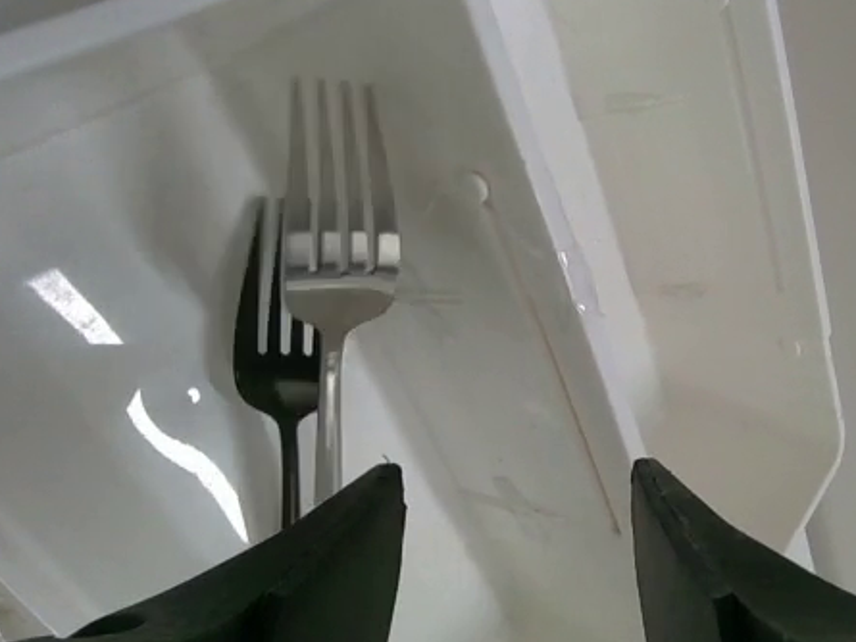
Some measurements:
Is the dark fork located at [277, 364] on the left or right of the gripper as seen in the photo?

left

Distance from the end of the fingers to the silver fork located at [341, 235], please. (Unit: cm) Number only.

8.3

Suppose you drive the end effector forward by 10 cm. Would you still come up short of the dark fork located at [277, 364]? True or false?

false

